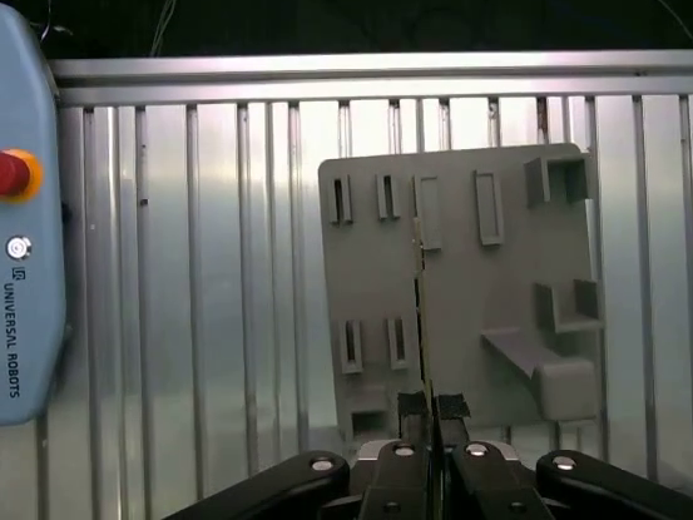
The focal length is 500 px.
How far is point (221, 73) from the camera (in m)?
0.383
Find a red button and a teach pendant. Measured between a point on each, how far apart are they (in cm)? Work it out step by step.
Red button: pixel (10, 173), depth: about 31.9 cm
Teach pendant: pixel (25, 296), depth: about 33.6 cm
Offset across the image: about 8.2 cm
Depth offset = 33.6 - 31.9 = 1.7 cm
Straight-line distance = sqrt(offset across the image^2 + depth offset^2) = sqrt(8.2^2 + 1.7^2) = 8.4 cm
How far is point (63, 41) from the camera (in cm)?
117.5
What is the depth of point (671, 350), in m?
0.394
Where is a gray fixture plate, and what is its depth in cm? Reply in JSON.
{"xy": [501, 282], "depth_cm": 38.2}
